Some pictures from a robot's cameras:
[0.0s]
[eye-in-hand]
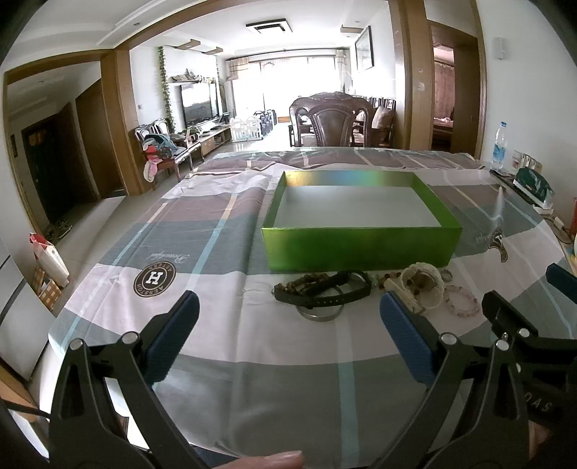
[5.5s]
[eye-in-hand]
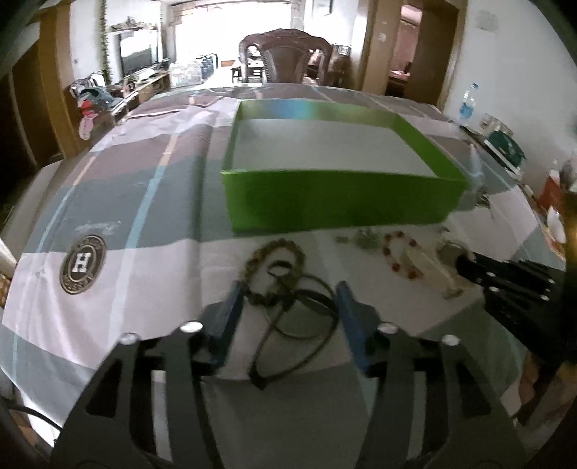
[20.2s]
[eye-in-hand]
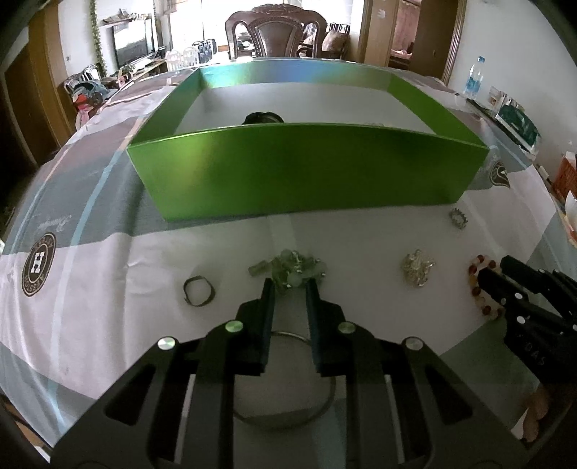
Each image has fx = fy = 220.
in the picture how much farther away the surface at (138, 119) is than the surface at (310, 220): About 122 millimeters.
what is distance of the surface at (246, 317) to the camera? About 87 millimeters.
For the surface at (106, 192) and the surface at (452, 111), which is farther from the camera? The surface at (452, 111).
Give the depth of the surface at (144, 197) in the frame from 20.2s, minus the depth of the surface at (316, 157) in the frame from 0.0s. -551 millimeters.
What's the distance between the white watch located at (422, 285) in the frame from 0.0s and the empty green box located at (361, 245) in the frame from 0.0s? About 103 millimeters.
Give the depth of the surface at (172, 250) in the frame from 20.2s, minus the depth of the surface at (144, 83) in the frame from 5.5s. -2591 millimeters.
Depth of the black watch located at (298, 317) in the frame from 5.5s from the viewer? About 167 millimeters.
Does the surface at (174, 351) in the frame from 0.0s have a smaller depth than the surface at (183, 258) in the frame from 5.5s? Yes.
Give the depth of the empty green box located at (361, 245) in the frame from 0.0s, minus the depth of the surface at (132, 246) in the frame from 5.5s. 72 millimeters.
